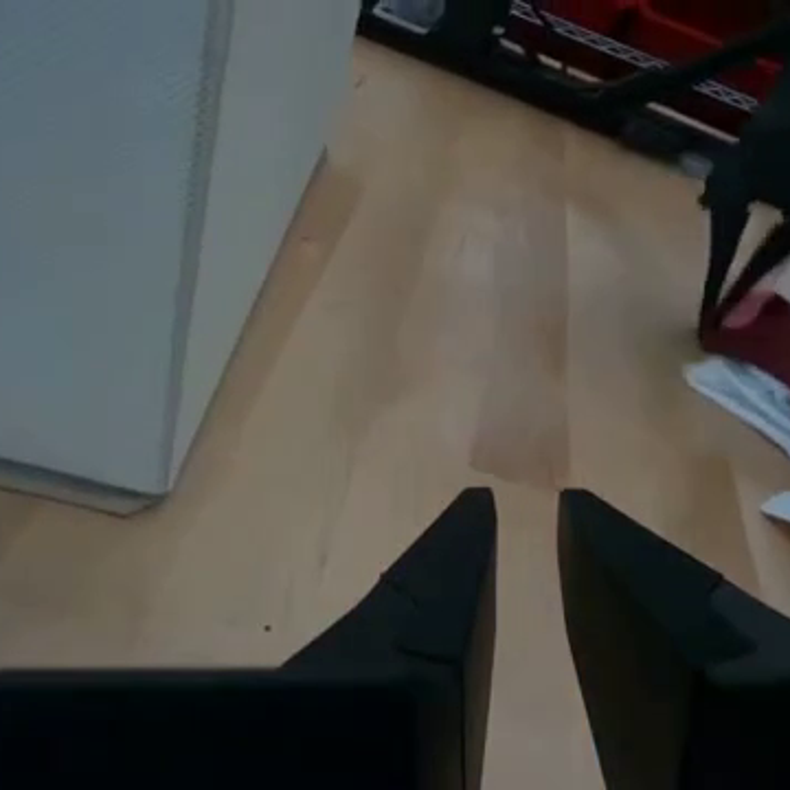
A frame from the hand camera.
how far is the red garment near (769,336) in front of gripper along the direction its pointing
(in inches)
11.9 in
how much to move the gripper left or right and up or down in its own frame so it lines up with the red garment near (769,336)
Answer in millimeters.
165 mm to the right and 48 mm down
